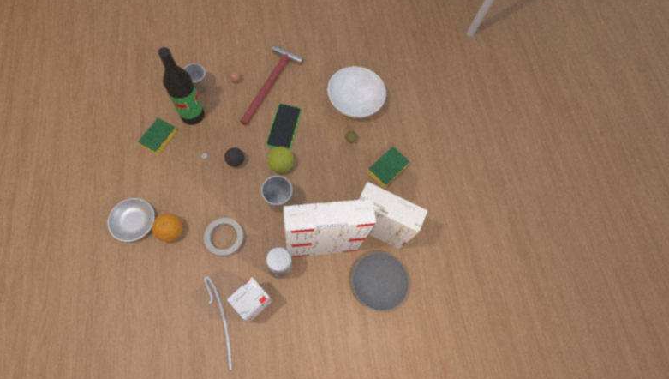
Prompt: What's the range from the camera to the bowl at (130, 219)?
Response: 112.4 cm

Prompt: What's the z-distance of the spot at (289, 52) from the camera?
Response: 135.0 cm

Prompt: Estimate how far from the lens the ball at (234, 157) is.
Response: 116.4 cm

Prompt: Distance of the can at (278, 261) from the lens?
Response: 100.5 cm

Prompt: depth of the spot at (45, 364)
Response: 98.3 cm

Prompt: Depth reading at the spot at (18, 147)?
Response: 117.1 cm

